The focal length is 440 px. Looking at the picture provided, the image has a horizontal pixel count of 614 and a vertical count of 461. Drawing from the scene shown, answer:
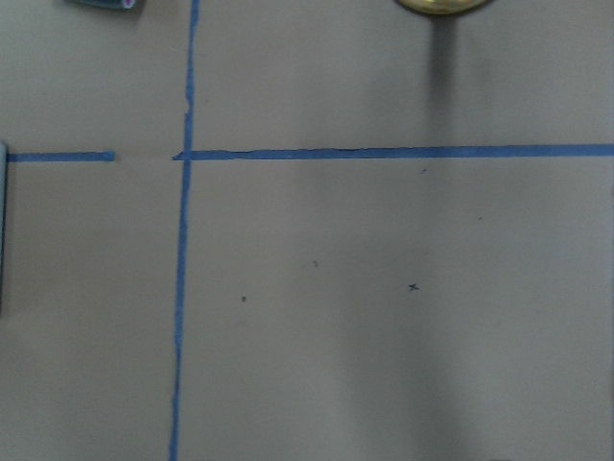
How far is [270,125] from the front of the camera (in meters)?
0.45

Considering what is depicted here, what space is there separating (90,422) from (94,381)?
0.144ft

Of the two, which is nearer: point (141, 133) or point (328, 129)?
point (328, 129)

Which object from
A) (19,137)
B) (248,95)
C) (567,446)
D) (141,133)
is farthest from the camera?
(19,137)

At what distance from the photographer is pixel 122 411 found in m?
0.47

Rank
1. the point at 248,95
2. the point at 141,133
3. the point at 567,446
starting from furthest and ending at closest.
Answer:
the point at 141,133 > the point at 248,95 > the point at 567,446

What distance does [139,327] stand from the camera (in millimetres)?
474

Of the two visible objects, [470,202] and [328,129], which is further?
[328,129]

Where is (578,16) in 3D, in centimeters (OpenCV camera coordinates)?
(23.1, -18.2, 37.8)

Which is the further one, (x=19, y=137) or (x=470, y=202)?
(x=19, y=137)

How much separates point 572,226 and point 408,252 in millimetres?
136

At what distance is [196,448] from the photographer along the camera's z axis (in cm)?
45.0

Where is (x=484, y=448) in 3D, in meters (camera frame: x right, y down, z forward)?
(0.151, 0.188, 0.381)

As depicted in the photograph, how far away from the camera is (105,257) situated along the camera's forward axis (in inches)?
19.26

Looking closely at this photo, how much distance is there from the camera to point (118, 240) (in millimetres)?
486

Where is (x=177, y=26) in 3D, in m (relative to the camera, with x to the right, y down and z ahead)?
(-0.141, -0.219, 0.480)

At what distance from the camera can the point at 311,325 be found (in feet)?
1.40

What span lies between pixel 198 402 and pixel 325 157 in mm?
278

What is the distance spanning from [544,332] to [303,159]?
0.863 feet

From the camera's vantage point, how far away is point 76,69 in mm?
512

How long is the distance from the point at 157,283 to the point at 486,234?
0.33 meters

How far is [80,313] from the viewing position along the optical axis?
1.620ft

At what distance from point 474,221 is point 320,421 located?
0.23 meters
